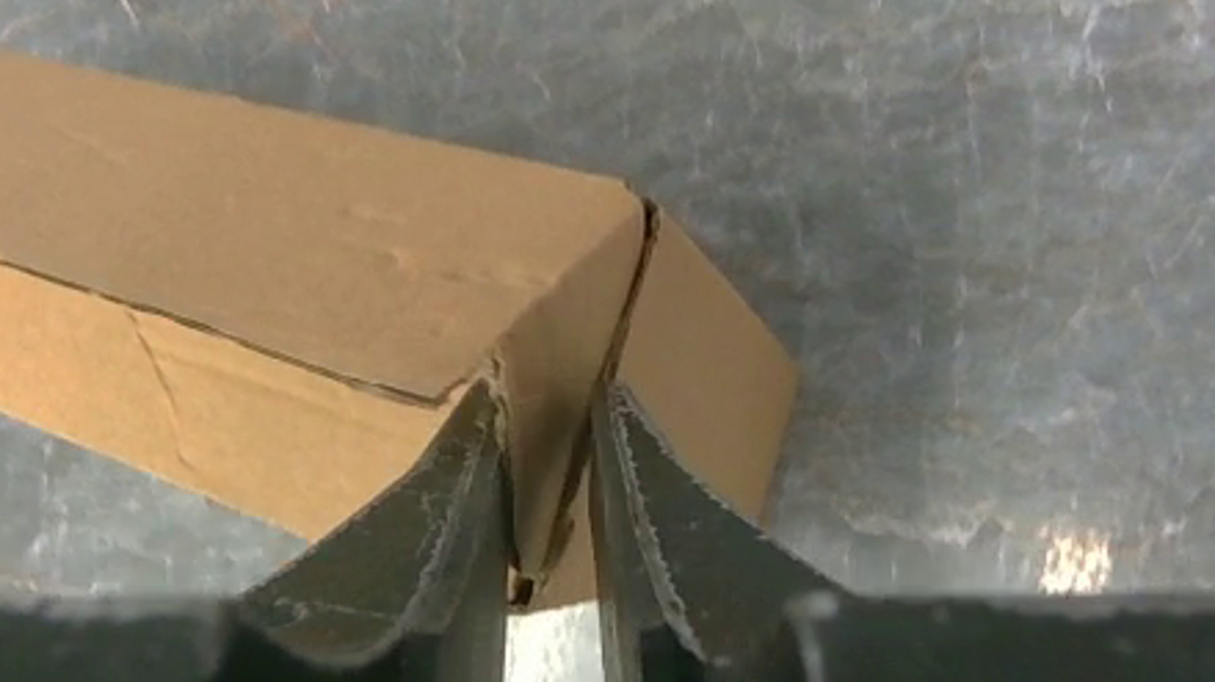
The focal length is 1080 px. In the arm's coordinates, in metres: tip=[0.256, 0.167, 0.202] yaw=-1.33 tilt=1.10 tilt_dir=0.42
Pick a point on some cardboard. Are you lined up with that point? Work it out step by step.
Cardboard: pixel (244, 299)
Where the gripper would land, going straight down: (553, 404)
Offset right in the picture ≈ -0.038 m
Offset up in the picture ≈ 0.014 m
Picture right, in the arm's axes = (cos(yaw), sin(yaw)) = (cos(-1.33), sin(-1.33)) = (0.238, -0.971)
Picture up, in the arm's axes = (-sin(yaw), cos(yaw)) = (0.971, 0.238)
Move = offset right · picture right + offset up · picture up = -0.038 · (0.238, -0.971) + 0.014 · (0.971, 0.238) = (0.005, 0.040) m
New position = tip + move = (0.256, 0.167) + (0.005, 0.040) = (0.261, 0.207) m
Length of the move = √(0.005² + 0.040²) = 0.040 m
Lined up (within 0.02 m)? 0.040 ≥ 0.02, so no
